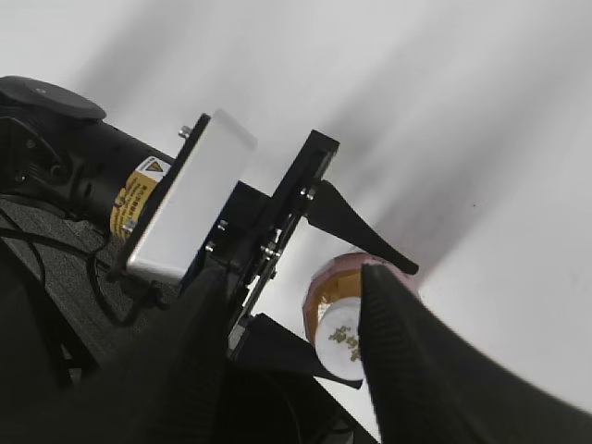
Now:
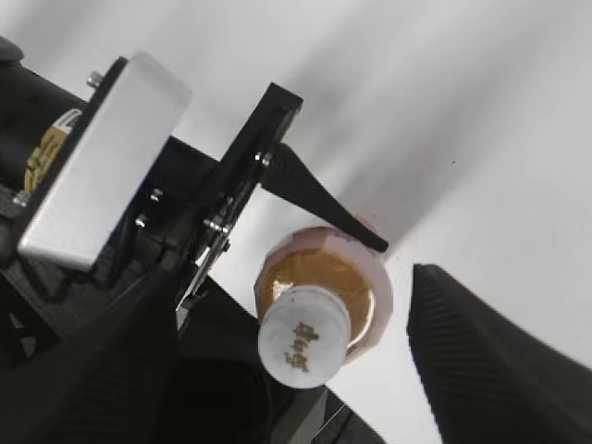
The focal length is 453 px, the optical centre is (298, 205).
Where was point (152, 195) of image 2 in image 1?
[219, 225]
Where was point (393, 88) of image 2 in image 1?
[418, 132]
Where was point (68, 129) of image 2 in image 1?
[150, 172]
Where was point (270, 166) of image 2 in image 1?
[314, 199]
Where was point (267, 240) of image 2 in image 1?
[306, 273]
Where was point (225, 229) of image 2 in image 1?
[277, 254]
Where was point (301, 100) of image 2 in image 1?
[337, 143]
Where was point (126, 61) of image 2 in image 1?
[209, 117]
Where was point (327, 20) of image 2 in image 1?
[356, 76]
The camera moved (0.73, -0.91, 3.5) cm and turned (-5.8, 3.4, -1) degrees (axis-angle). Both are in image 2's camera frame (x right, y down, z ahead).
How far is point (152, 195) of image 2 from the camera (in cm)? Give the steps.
Match in image 1: (219, 225)
Lens distortion: small
With the camera's turn undone = (219, 225) rotated by (5.8, -3.4, 1) degrees = (191, 177)
Shift in x = 191 - 152 = 39 px
Pixels from centre = 191 - 298 = -107 px
Depth = (focal length * move right - pixels from centre * move ahead) / shift = (453 * 0.73 - (-107) * 3.5) / 39 = (330.69 - (-374.5)) / 39 = 705.19 / 39 = 18.1 cm
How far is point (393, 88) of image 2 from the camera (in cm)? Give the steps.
Match in image 1: (418, 132)
Lens distortion: small
With the camera's turn undone = (418, 132) rotated by (5.8, -3.4, 1) degrees = (394, 87)
Shift in x = 394 - 393 = 1 px, too small to triangulate
Estimated depth ≈ 35.9 cm
